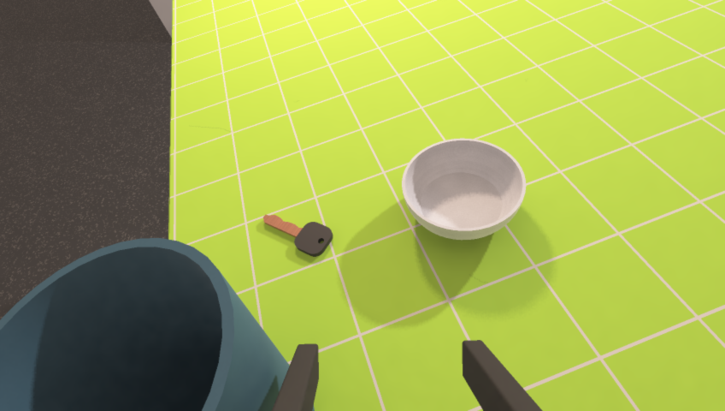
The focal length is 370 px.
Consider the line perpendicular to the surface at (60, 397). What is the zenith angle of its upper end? 84 degrees.
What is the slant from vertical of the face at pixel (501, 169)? 23 degrees.
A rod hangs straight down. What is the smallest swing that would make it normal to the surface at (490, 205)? 0 degrees.
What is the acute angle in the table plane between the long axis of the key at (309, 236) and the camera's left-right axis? 31 degrees.
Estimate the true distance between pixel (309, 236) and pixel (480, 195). 109 millimetres.
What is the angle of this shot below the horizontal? 52 degrees.
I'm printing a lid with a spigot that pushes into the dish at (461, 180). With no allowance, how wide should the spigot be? 65 millimetres.
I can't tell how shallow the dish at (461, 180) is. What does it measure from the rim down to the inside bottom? 21 millimetres.
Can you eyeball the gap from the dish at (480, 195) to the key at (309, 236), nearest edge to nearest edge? 50 millimetres.
